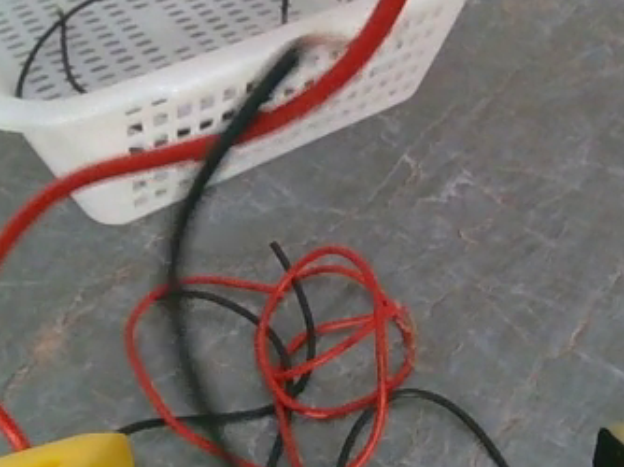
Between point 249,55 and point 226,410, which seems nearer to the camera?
point 249,55

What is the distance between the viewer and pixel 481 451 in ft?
0.93

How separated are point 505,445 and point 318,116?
0.574 feet

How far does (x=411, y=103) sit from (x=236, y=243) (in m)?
0.14

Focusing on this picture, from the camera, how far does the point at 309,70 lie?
12.32 inches

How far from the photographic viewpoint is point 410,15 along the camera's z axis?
1.060 feet

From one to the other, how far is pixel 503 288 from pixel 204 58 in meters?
0.17

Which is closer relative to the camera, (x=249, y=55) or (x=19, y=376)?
(x=249, y=55)

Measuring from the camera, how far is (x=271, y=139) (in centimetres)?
35.5

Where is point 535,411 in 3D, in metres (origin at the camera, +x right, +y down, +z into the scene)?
(0.090, 0.071, 0.294)

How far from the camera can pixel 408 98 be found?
42.0 centimetres

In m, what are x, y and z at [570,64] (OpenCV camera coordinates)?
(0.162, -0.106, 0.447)

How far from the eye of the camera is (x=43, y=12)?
45.8cm

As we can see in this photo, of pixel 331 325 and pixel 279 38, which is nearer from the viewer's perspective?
pixel 279 38

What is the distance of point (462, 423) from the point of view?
0.953ft

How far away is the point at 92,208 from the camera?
332 mm

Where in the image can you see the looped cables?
(324, 352)

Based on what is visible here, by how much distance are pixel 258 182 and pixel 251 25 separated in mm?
132
